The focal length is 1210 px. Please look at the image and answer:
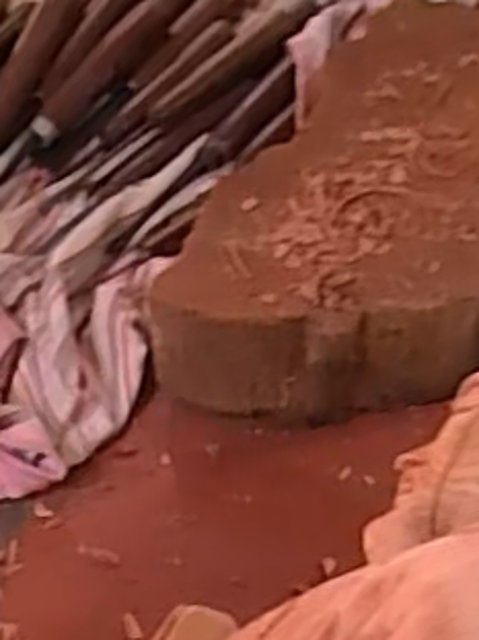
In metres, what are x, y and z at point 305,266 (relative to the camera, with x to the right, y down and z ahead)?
(0.031, -0.024, 0.581)

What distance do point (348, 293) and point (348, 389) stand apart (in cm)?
5.1

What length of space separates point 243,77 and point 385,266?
219 millimetres

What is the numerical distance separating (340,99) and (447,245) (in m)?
0.116

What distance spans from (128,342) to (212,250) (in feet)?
0.219

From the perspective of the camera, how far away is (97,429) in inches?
23.07

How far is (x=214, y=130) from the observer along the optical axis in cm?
73.2

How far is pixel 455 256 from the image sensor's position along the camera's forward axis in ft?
1.937

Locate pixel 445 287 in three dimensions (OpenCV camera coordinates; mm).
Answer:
(95, -14, 574)

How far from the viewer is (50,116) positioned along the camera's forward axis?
0.736m

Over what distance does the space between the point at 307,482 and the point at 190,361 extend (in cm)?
8.0

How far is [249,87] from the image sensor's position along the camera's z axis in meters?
0.748

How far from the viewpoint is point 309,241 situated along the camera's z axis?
1.941 ft

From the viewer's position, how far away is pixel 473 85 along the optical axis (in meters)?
0.675

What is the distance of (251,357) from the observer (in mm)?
574

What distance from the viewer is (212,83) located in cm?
75.5

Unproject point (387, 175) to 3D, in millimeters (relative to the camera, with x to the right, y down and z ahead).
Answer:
(73, -70, 624)
